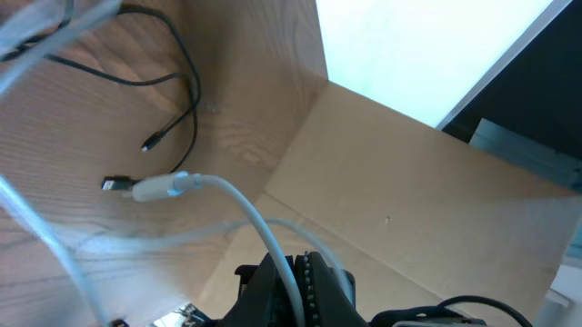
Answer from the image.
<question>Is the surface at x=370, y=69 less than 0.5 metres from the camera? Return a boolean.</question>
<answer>False</answer>
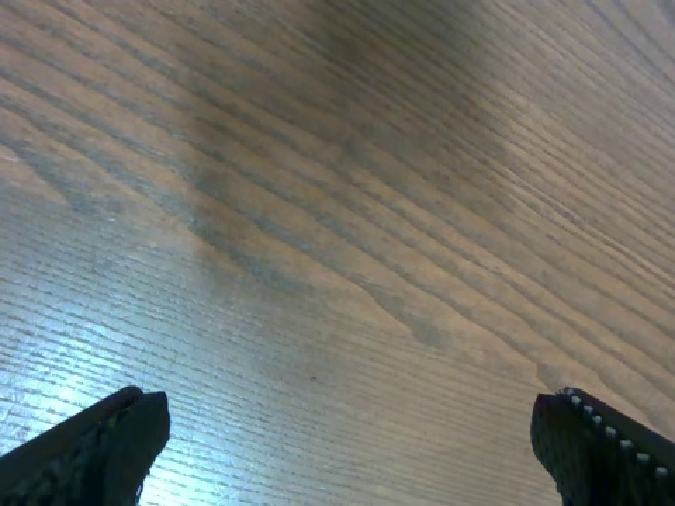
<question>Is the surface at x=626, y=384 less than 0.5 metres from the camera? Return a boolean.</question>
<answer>True</answer>
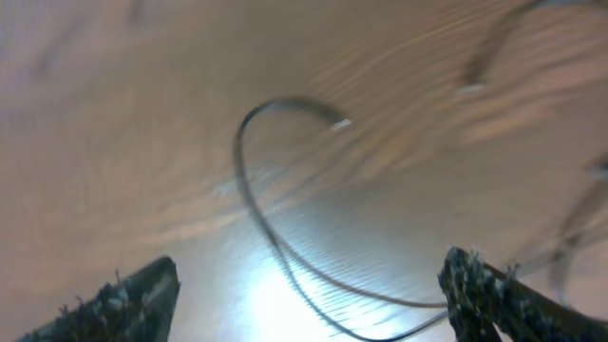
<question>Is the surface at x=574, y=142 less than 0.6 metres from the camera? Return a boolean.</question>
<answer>True</answer>
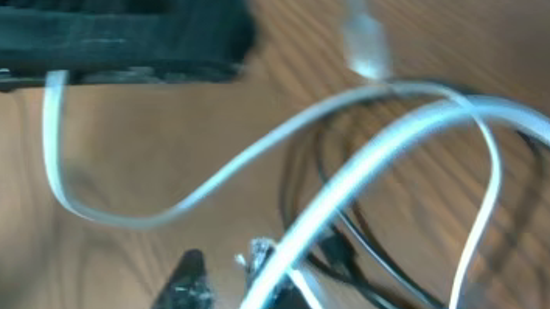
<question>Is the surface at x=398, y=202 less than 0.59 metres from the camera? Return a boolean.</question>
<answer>True</answer>
